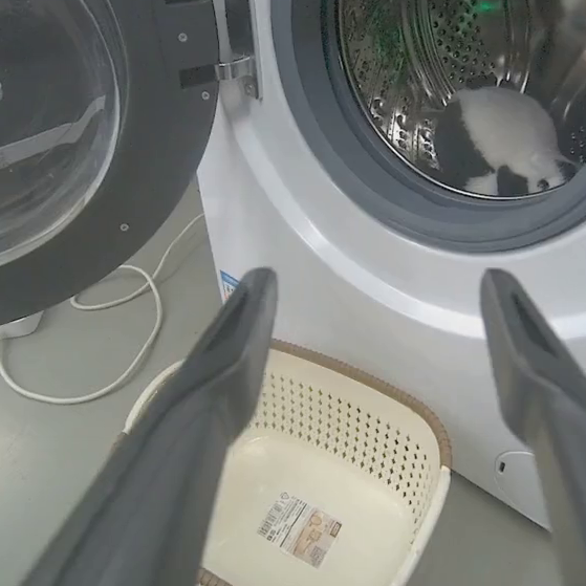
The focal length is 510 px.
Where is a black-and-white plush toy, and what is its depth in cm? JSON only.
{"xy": [495, 136], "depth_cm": 60.8}
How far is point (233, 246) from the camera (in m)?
0.663
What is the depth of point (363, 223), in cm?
52.3
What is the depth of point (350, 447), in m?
0.613
